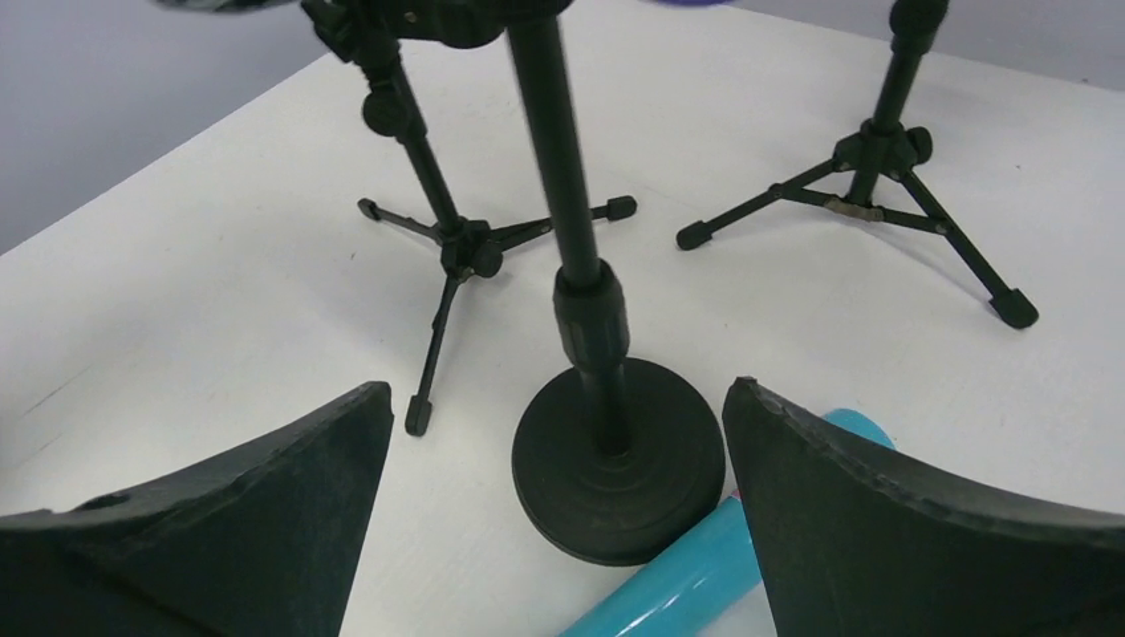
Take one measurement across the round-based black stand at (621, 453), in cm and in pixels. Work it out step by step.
True size ≈ 10.8 cm
Edge pixels: (534, 525), (697, 392)
Size in the image = √((697 - 534)² + (525 - 392)²) = 210 px
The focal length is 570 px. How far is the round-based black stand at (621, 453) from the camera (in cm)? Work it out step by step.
Depth = focal length · true size / size in the image = 570 · 10.8 / 210 = 29.3 cm
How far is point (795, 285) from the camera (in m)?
0.350
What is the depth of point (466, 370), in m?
0.351
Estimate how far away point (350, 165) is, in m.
0.496
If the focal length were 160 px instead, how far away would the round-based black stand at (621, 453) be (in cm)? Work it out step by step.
Depth = focal length · true size / size in the image = 160 · 10.8 / 210 = 8.2 cm
